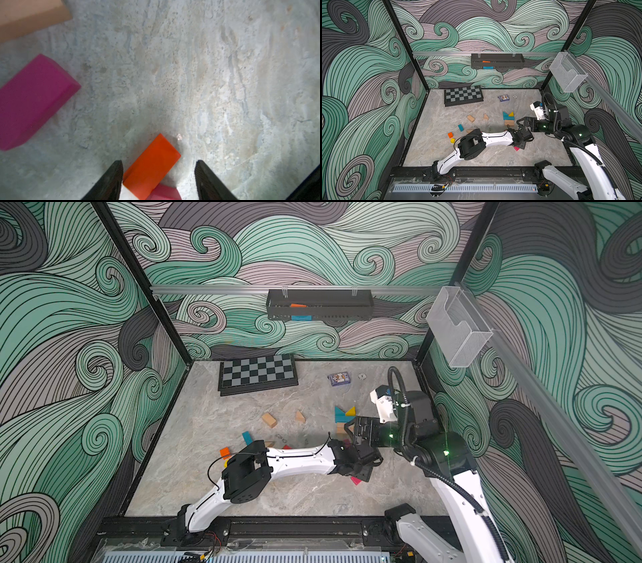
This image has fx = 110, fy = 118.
- For this image, determine the depth of the small orange block at (152, 166). Round it. Write numbers in words.
- Nine centimetres.
- Could you tell me how far to the left or right the magenta bar at (32, 101) is from the fingers? Round it. Write numbers in words.
- Eight centimetres left.
- tool tip to the pink block at (164, 192), in tool frame
Round it. Write numbers in words.
- One centimetre right, then three centimetres down, then one centimetre back.
- Tell me how far into the scene the magenta bar at (32, 101) sits, measured from the camera. Round it. Write numbers in words.
- Eight centimetres.
